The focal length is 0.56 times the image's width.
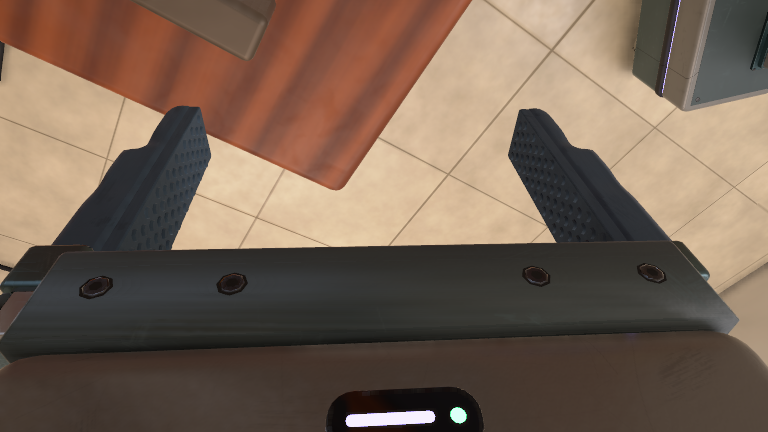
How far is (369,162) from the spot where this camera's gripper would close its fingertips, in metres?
1.190

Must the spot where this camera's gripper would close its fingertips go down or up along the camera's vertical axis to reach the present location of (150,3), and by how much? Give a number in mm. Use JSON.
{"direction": "up", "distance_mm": 84}

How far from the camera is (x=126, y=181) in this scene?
11.3cm

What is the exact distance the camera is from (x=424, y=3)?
13.44 inches

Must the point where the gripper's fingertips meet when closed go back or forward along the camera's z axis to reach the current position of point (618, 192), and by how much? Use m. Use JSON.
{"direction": "back", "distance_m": 0.042}

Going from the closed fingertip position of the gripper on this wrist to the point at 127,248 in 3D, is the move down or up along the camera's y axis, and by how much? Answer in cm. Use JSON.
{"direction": "down", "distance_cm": 3.8}

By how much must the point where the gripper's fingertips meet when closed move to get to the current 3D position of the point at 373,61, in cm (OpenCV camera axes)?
(-0.1, -9.8, 20.6)

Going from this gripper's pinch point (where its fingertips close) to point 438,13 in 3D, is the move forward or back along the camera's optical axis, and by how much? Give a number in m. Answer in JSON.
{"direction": "forward", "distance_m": 0.186}

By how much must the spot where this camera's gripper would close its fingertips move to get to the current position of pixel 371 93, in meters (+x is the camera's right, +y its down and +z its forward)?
(-0.004, -0.076, 0.223)

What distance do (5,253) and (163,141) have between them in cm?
178.6

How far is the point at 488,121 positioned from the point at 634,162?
52.7cm

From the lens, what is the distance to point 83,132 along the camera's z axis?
121.3 centimetres

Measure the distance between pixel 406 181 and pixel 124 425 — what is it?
135.6cm

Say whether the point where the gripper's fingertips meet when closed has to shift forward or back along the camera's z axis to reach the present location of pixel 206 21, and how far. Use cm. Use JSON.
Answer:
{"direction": "forward", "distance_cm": 8.4}

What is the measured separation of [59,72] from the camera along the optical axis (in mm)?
1108

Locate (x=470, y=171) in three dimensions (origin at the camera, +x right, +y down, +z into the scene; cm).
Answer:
(27.3, -14.0, 139.2)

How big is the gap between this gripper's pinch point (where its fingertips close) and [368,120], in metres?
0.246

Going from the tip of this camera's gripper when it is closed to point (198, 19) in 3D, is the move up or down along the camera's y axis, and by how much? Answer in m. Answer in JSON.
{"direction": "up", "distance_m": 0.078}

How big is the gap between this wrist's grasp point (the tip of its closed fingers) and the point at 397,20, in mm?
225

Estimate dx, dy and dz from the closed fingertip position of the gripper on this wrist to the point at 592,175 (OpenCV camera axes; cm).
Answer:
(6.6, 1.9, -3.7)
